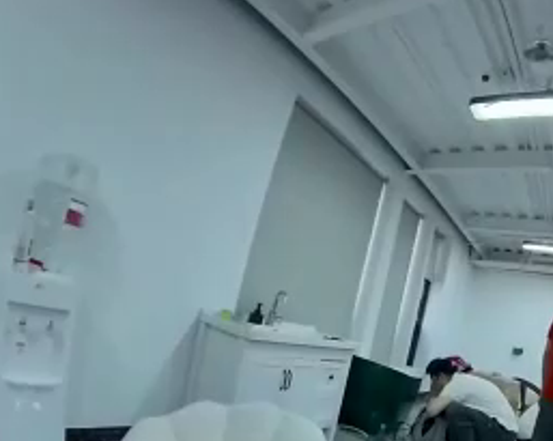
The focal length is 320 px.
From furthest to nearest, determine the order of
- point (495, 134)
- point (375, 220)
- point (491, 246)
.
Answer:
point (491, 246) > point (375, 220) > point (495, 134)

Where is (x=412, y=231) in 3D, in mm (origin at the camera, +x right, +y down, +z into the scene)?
(1621, 84, 3763)

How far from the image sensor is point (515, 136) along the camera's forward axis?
8.101 feet

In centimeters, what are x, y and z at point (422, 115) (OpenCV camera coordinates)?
(124.5, -100.1, 277.0)

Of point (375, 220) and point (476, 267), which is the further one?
point (476, 267)

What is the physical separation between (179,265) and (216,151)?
0.688 metres

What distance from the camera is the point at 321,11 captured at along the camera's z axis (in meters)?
2.136

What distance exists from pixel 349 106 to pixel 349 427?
2684mm

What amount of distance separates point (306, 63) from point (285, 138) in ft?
2.018

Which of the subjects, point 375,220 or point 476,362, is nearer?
point 375,220

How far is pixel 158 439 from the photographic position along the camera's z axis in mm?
1064

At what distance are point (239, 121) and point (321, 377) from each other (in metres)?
1.684

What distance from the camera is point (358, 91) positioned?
102.49 inches

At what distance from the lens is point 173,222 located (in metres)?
1.840

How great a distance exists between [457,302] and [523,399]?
1.616m

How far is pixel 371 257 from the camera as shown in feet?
10.504

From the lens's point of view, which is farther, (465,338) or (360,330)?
(465,338)

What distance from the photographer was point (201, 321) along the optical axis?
1.866 meters

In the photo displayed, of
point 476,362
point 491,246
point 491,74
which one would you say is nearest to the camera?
point 491,74

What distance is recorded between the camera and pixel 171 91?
1.843 meters

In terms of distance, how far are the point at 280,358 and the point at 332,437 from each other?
34.62 inches

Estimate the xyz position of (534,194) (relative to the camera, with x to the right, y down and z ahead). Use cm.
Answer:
(291.9, -46.8, 309.7)

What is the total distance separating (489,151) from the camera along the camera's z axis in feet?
9.151
